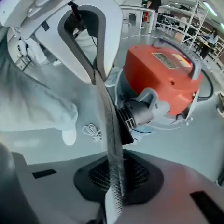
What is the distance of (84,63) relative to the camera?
74 mm

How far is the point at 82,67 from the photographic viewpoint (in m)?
0.075

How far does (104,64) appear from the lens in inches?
2.94

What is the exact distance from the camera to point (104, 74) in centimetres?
8.1

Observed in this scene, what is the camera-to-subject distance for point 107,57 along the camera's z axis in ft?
0.231

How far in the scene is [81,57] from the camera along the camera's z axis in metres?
0.071
